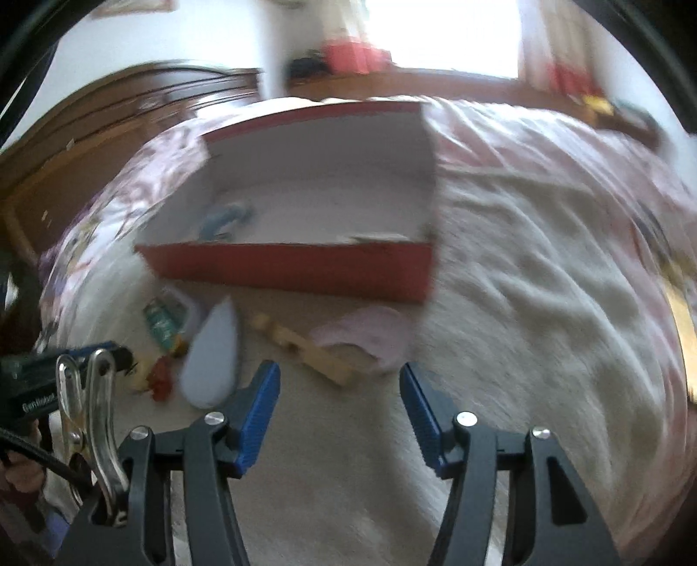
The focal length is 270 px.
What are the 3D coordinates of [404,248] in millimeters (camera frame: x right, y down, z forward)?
(35, -26, 133)

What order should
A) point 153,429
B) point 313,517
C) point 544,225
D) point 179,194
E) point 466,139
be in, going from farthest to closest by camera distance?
point 466,139 > point 179,194 > point 544,225 > point 153,429 > point 313,517

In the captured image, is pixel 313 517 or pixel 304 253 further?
pixel 304 253

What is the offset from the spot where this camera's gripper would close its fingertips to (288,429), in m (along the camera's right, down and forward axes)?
(-0.028, 0.036, 0.004)

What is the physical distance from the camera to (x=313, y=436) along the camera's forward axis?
0.129 m

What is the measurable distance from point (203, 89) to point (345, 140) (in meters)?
1.560

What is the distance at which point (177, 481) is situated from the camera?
11.9 centimetres

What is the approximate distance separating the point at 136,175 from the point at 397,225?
0.665 metres

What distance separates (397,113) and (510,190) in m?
0.141

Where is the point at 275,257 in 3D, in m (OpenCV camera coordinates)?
(-0.038, -0.025, 0.161)

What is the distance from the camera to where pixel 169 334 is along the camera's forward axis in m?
0.178

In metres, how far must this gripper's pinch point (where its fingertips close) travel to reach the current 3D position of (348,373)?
0.010

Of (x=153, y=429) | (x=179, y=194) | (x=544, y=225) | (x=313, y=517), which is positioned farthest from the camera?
(x=179, y=194)

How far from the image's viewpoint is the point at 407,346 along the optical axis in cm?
14.4

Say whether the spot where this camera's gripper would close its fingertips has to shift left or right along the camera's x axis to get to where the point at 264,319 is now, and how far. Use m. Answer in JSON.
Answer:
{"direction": "left", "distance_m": 0.048}

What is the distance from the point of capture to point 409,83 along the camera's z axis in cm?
161.3

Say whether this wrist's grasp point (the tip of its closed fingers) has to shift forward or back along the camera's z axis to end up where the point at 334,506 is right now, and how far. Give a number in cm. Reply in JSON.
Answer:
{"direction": "back", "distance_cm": 2.5}

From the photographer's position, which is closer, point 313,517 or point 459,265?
point 313,517

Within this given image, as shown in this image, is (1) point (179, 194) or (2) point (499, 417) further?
(1) point (179, 194)

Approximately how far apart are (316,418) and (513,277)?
0.534ft

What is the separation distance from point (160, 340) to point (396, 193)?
249 millimetres

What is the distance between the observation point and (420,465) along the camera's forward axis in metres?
0.107

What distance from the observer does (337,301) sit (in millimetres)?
178

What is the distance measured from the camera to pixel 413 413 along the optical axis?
9.1 cm

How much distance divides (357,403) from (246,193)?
280 mm

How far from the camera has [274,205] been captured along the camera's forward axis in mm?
270

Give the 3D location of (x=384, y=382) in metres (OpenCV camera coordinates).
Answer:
(0.027, 0.046, 0.139)
